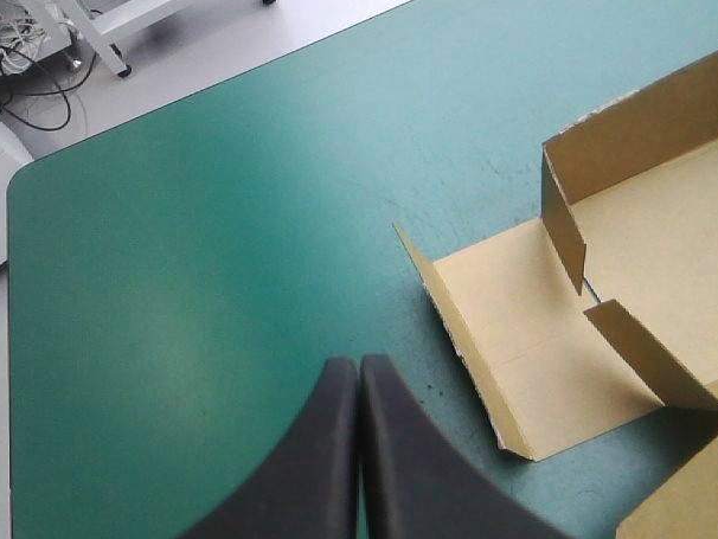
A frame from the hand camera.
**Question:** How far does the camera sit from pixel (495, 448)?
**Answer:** About 17.5 in

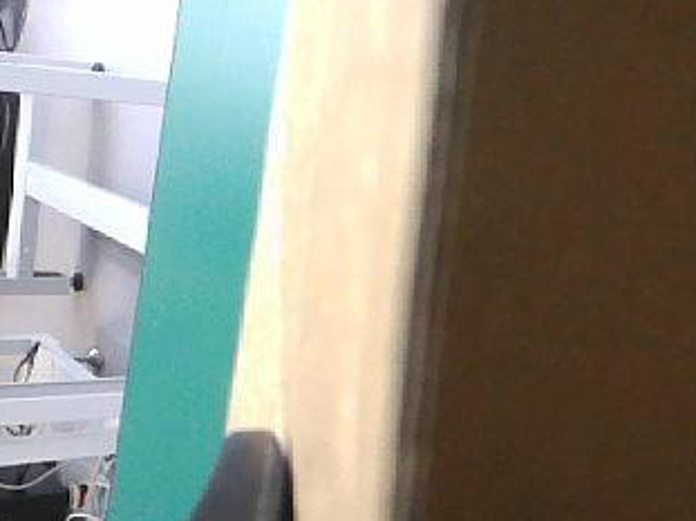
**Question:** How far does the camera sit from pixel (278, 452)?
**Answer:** About 4.3 in

